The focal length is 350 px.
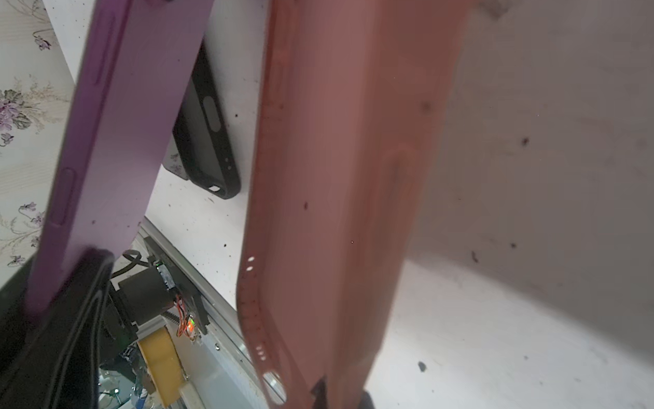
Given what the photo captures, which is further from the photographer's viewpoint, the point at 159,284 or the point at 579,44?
the point at 159,284

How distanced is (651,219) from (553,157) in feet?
0.07

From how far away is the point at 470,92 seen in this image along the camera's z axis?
91 mm

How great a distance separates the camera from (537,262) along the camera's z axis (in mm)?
93

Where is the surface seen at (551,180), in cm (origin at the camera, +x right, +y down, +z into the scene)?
(5.4, -0.5, 8.3)

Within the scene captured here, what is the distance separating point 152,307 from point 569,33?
526 millimetres

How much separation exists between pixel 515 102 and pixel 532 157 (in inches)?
0.52

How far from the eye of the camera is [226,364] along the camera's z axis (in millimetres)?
452

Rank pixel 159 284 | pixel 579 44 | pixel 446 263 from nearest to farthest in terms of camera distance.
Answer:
pixel 579 44, pixel 446 263, pixel 159 284

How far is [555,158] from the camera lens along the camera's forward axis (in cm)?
8.1

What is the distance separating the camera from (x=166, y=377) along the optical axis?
0.86 meters

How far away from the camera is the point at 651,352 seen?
0.08m

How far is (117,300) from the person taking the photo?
1.510 feet

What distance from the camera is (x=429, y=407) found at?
0.15 metres

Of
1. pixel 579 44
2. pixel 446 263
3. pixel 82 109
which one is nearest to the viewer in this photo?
pixel 579 44

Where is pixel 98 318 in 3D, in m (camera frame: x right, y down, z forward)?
(-0.090, 0.042, 0.141)

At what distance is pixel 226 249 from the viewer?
0.29 meters

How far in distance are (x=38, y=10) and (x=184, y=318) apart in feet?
1.74

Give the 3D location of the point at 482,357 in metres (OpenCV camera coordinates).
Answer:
(0.054, 0.050, 0.119)

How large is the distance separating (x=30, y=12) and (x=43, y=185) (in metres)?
0.27

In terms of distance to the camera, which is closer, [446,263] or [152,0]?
[152,0]

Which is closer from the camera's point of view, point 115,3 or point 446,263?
point 115,3

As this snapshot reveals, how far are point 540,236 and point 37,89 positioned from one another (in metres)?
0.78
